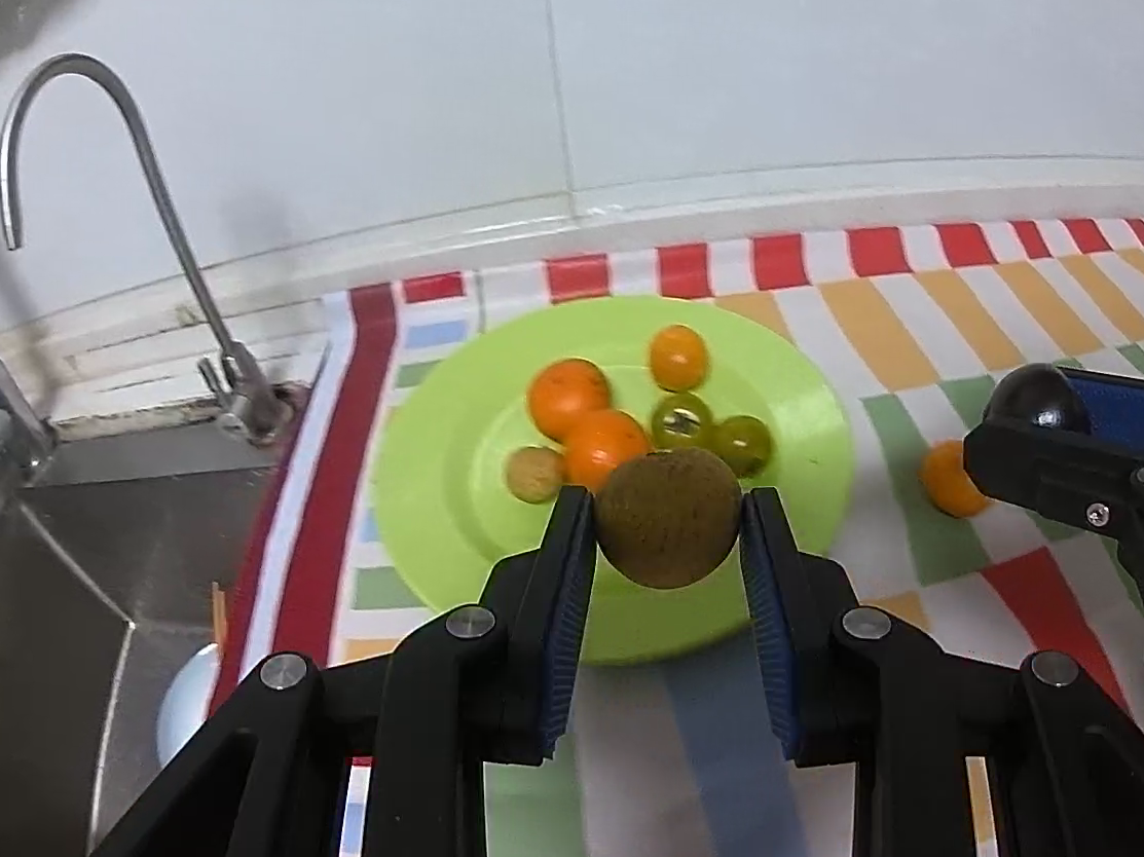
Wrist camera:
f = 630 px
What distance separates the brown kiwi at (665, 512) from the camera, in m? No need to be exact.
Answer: It's about 0.11 metres away.
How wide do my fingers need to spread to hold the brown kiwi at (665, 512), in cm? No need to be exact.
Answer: It measures about 3 centimetres.
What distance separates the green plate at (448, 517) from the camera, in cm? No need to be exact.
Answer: 26 centimetres, roughly.
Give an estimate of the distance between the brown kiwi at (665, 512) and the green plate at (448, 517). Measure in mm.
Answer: Straight line: 178 millimetres.
